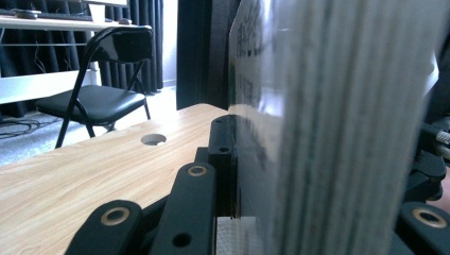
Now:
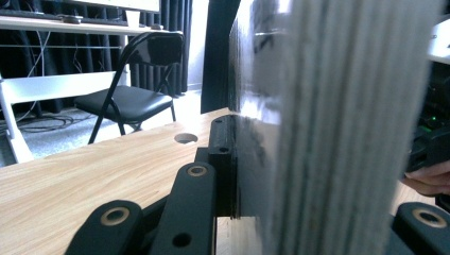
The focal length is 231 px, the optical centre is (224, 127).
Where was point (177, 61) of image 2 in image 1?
[147, 57]
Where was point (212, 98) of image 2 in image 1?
[188, 94]
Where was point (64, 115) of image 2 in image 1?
[28, 119]
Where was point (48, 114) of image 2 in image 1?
[10, 118]
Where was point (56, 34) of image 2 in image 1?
[12, 31]
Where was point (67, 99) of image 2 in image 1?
[30, 101]
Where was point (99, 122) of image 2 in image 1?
[65, 125]
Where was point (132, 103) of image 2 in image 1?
[101, 103]
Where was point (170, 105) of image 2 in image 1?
[143, 104]
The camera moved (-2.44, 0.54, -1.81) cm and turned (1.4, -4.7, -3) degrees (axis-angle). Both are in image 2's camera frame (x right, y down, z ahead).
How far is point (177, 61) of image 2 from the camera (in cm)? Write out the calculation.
In image 1: (147, 57)
Lens distortion: small
Corrected for the turn = (147, 57) rotated by (-1.4, 4.7, 3) degrees = (171, 61)
Parallax in x = 171 - 177 = -6 px, too small to triangulate
Estimated depth ≈ 115.0 cm
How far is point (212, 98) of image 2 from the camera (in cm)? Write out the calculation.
In image 1: (188, 94)
Lens distortion: small
Corrected for the turn = (188, 94) rotated by (-1.4, 4.7, 3) degrees = (209, 99)
Parallax in x = 209 - 212 = -3 px, too small to triangulate
Estimated depth ≈ 148.0 cm
